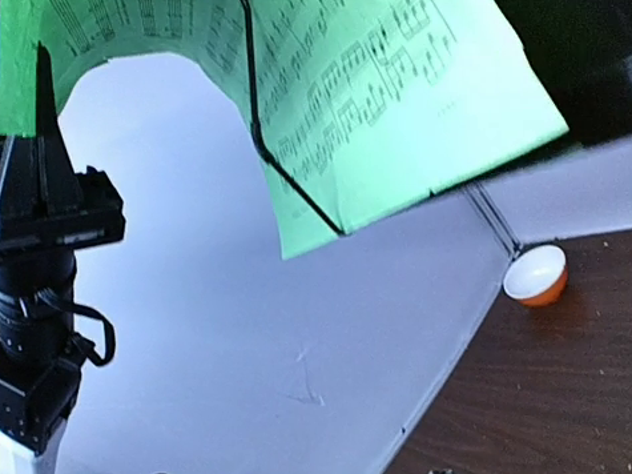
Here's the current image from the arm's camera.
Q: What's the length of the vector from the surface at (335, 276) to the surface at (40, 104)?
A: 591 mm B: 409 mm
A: A
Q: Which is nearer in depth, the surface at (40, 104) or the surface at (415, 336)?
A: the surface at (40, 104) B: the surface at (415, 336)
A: A
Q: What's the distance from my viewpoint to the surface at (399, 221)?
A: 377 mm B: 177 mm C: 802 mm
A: C
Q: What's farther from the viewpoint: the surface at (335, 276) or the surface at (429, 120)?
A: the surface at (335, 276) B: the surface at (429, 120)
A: A
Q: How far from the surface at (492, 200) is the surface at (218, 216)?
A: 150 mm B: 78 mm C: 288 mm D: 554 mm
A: D
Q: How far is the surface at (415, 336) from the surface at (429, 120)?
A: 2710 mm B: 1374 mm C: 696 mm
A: C
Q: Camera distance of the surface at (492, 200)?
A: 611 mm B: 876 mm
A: B
